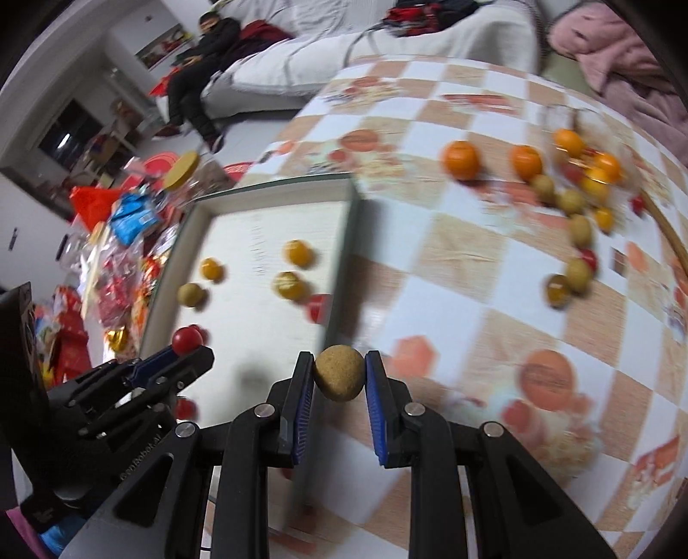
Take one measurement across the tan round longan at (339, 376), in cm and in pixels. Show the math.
Physical span ≈ 2.5 cm
Edges: (339, 344), (339, 402)
Span in pixels = 402 − 344 = 58 px
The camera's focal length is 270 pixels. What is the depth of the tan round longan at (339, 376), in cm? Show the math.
Depth = focal length × physical span ÷ span in pixels = 270 × 2.5 ÷ 58 = 11.6 cm
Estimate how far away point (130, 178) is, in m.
0.928
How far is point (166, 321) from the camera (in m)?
0.255
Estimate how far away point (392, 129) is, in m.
0.260
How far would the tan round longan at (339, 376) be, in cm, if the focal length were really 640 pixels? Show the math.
Depth = focal length × physical span ÷ span in pixels = 640 × 2.5 ÷ 58 = 27.6 cm
